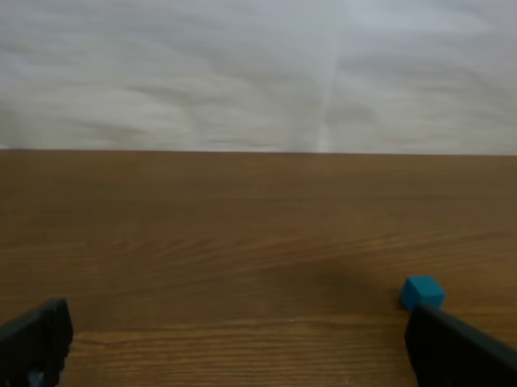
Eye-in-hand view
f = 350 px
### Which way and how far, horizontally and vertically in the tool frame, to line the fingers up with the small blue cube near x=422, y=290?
Right: 164 mm and down: 152 mm.

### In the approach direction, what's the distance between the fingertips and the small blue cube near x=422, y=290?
Approximately 190 mm.

